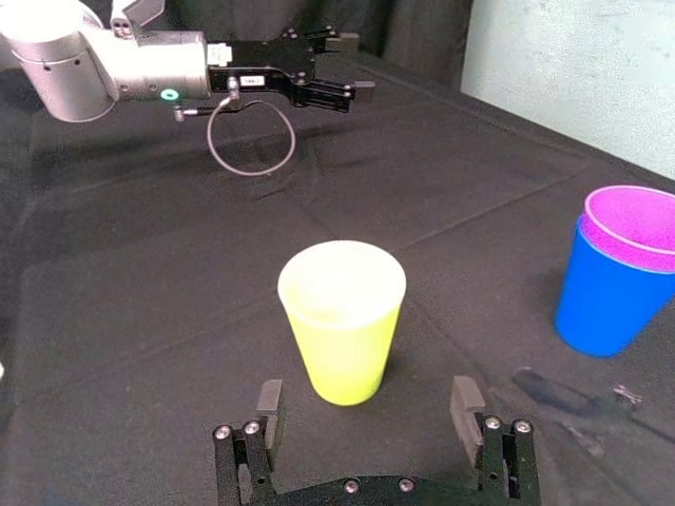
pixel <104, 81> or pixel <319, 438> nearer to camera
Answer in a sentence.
The closer one is pixel <319, 438>.
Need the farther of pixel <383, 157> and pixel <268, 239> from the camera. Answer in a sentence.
Pixel <383, 157>, it's more distant.
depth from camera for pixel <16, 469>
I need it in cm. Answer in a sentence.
Its depth is about 22.2 centimeters.
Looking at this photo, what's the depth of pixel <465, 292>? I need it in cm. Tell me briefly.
Depth: 31.4 centimeters.
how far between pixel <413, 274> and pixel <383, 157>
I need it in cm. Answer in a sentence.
That's roughly 20.4 centimeters.
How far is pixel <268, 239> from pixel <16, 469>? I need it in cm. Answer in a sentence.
I'd say 22.7 centimeters.
